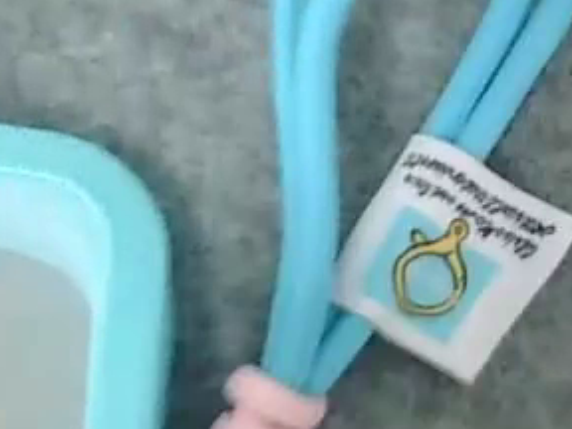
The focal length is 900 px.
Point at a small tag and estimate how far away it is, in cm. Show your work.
Position in the image: (451, 247)
Opposite edges: (397, 342), (498, 178)
Size in the image = √((498 − 397)² + (342 − 178)²) = 193 px
Actual size ≈ 2.9 cm
Distance = focal length × actual size ÷ size in the image = 900 × 2.9 ÷ 193 = 13.5 cm
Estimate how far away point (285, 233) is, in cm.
14.1
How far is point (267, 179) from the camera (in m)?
0.145
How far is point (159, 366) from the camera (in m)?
0.141
